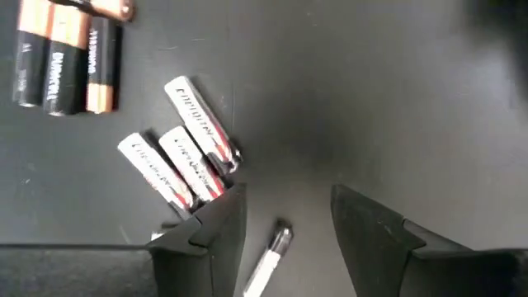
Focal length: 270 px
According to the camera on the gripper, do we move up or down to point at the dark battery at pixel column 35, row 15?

Up, in the image.

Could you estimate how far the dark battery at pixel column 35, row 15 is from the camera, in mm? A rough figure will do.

Approximately 116 millimetres.

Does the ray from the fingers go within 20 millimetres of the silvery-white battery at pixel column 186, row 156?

No.

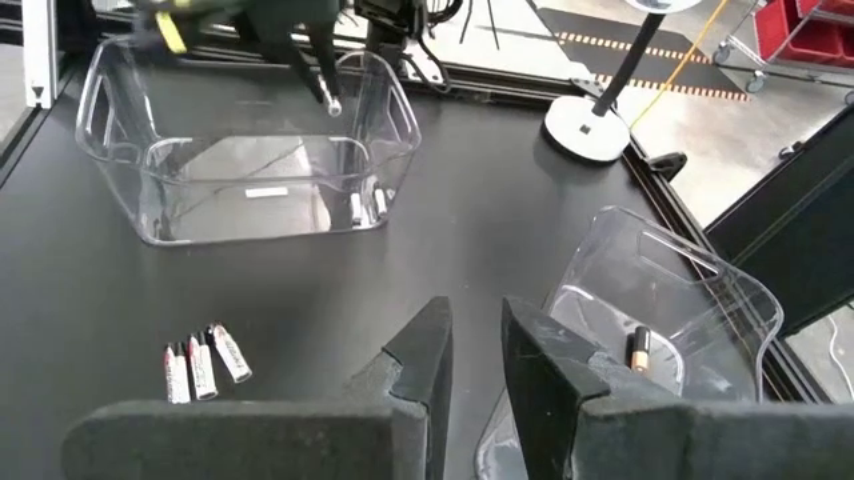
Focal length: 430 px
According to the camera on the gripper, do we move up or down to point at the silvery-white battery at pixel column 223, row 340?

Down, in the image.

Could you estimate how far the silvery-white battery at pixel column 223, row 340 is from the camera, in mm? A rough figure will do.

Approximately 330 millimetres.

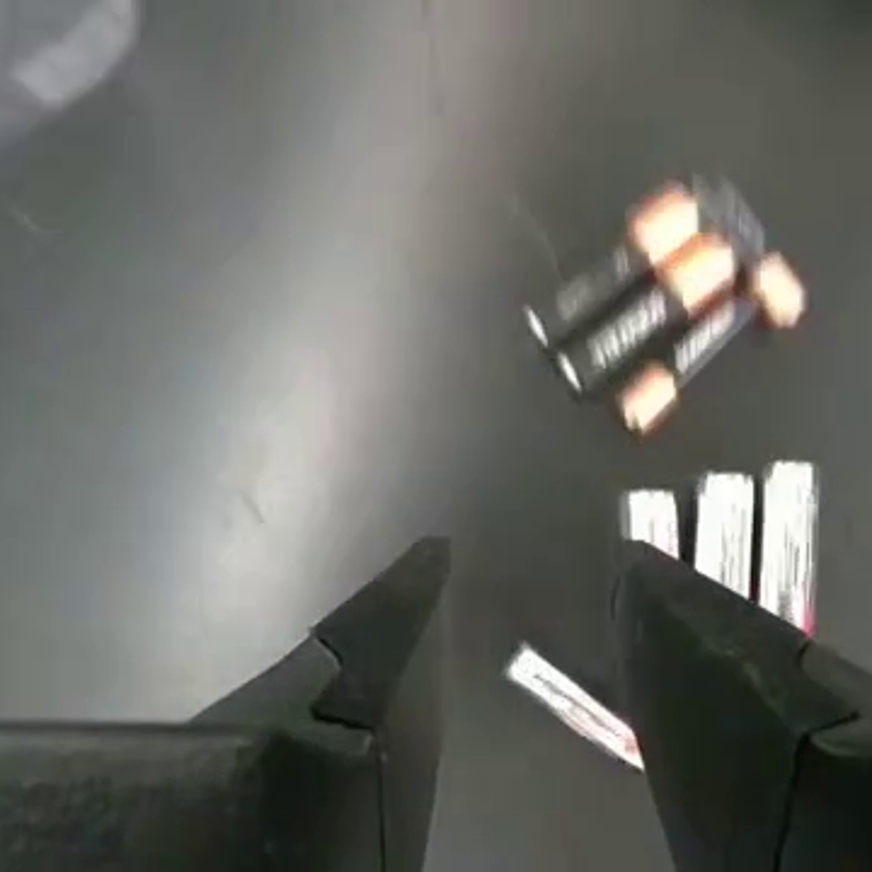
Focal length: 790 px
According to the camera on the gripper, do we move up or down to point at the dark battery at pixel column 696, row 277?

Up, in the image.

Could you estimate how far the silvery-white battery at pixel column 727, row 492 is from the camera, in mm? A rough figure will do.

Approximately 195 millimetres.

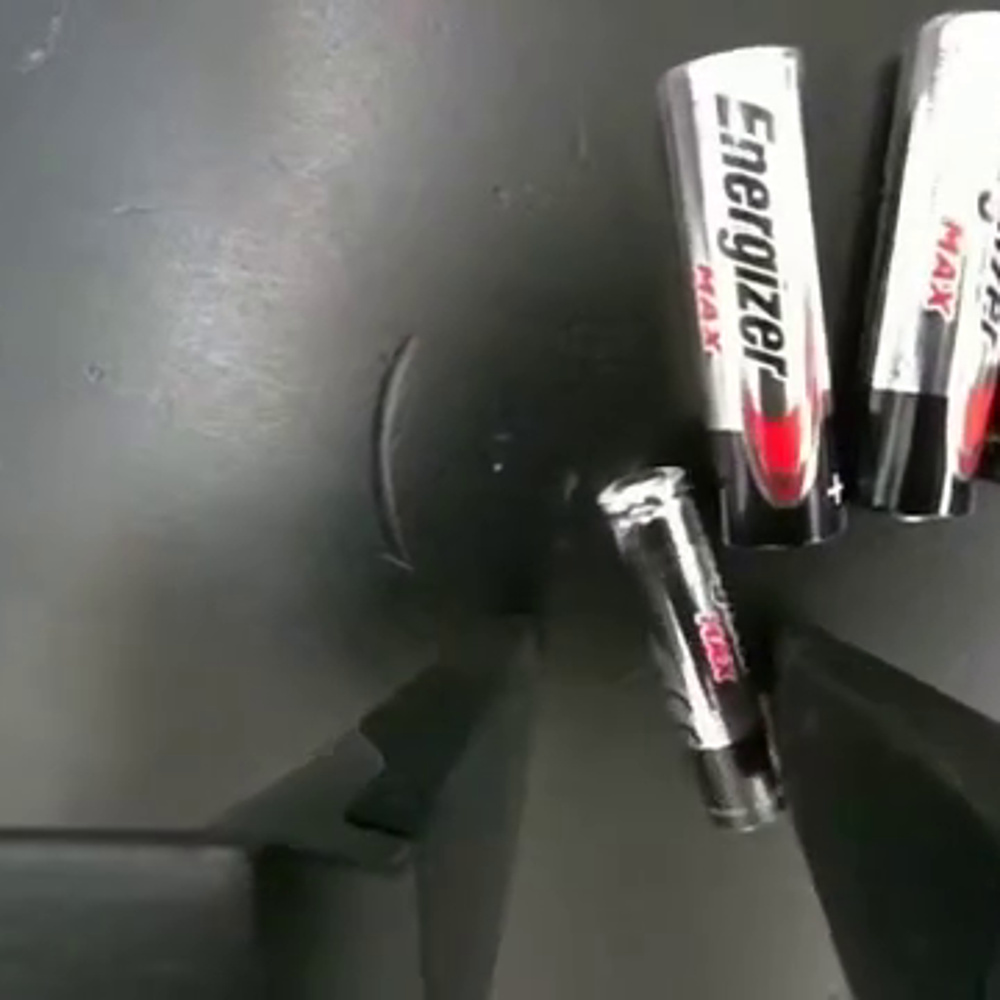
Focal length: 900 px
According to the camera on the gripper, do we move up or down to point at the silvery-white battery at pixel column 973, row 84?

Up, in the image.

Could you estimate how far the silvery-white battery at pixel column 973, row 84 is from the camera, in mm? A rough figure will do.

Approximately 82 millimetres.

